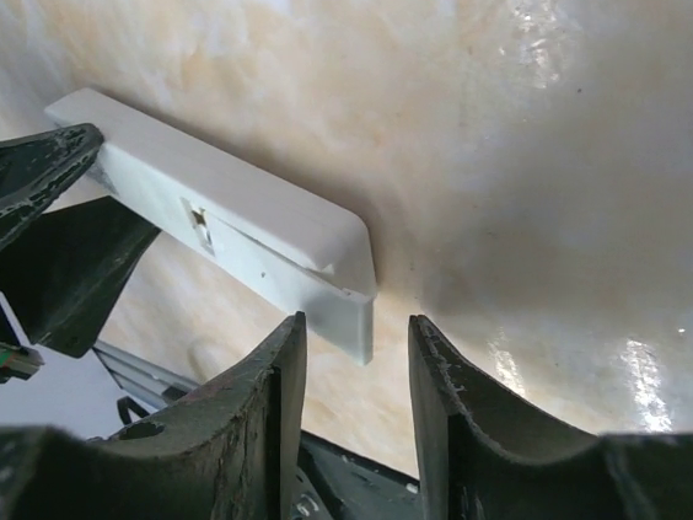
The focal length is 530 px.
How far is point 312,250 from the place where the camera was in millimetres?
135

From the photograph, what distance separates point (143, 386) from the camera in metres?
0.519

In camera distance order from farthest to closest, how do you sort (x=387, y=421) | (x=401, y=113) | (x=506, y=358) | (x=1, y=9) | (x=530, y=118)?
(x=1, y=9) > (x=387, y=421) > (x=506, y=358) > (x=401, y=113) > (x=530, y=118)

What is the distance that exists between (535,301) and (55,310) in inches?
7.14

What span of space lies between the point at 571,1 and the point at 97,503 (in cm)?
8.8

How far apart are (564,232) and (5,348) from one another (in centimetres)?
20.1

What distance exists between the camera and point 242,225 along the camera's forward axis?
147mm

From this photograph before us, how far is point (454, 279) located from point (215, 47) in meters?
0.092

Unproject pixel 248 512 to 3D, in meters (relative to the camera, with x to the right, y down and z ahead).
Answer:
(-0.013, 0.034, 0.072)

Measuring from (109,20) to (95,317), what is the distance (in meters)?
0.114

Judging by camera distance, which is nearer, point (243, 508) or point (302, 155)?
point (243, 508)

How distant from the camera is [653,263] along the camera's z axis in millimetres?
95

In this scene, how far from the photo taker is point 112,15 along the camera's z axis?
176 millimetres

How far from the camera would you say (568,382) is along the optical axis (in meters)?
0.128

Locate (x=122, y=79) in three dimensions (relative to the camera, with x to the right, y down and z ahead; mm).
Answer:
(-83, -67, 198)

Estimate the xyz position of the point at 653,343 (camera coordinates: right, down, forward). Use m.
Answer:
(0.062, 0.017, 0.105)

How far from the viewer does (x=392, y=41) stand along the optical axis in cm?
10.7

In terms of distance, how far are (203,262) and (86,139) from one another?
3.19 inches

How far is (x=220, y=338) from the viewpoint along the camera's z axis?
0.292m

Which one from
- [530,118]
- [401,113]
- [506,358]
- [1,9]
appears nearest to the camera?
[530,118]

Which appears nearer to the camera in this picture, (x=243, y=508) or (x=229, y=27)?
(x=243, y=508)

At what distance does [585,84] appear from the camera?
0.086m
